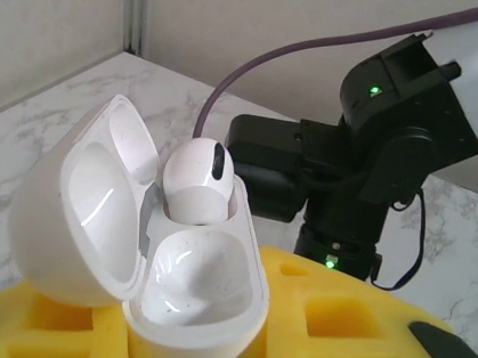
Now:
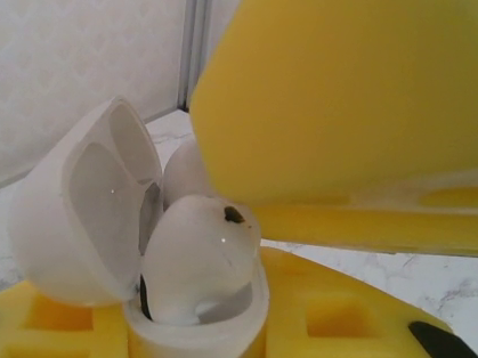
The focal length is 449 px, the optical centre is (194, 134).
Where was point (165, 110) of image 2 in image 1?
[112, 52]
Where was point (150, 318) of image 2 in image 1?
moved
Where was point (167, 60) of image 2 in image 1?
[110, 5]
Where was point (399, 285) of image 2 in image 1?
hidden
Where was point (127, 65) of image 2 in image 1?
[70, 11]
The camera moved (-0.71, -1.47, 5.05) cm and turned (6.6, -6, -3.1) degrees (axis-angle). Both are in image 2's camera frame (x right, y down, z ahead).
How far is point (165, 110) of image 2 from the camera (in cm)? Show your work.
Match in image 1: (112, 52)
Lens distortion: small
Without the rotation = (112, 52) rotated by (-6.6, 6, 3.1) degrees = (164, 102)
Parallax in y = 102 − 110 = -8 px, too small to triangulate
Estimated depth ≈ 88.7 cm
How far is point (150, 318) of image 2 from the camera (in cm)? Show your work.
Match in image 1: it moved, so can't triangulate
Estimated depth ≈ 6.4 cm
